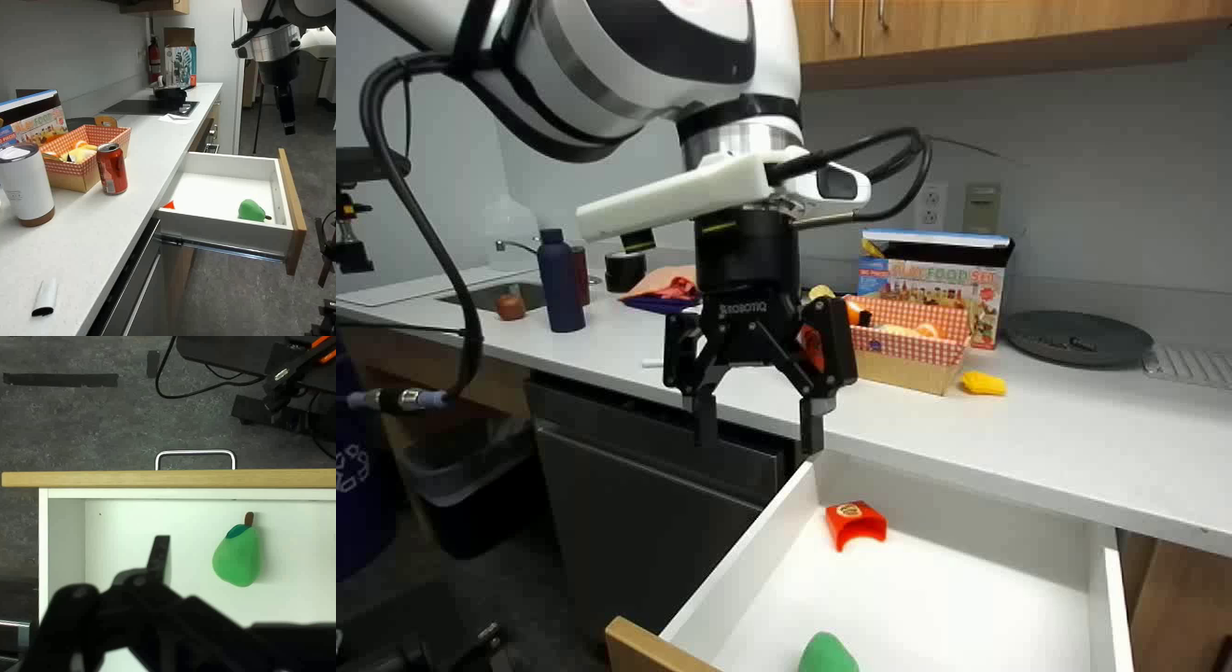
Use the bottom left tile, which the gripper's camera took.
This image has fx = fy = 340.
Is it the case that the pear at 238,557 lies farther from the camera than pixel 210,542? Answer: No.
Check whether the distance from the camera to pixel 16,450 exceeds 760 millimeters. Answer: Yes.
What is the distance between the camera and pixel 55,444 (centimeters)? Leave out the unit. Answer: 138.0
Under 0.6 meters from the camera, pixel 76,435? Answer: No.
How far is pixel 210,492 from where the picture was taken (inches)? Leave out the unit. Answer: 15.6
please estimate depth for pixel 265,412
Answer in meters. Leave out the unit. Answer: 1.072
